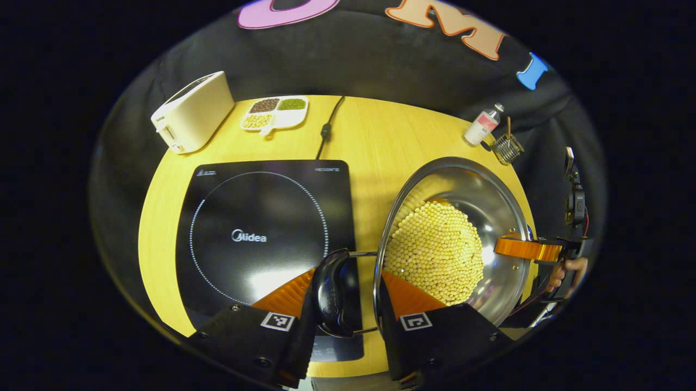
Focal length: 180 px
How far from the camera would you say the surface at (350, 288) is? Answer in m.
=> About 0.169 m
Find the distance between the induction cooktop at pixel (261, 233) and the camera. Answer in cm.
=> About 18.9 cm
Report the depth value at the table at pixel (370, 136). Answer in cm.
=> About 35.8 cm
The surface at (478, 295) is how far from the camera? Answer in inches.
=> About 6.2 in
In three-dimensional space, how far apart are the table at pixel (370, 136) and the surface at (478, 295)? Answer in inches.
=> About 15.6 in
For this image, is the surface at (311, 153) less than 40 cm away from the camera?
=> Yes
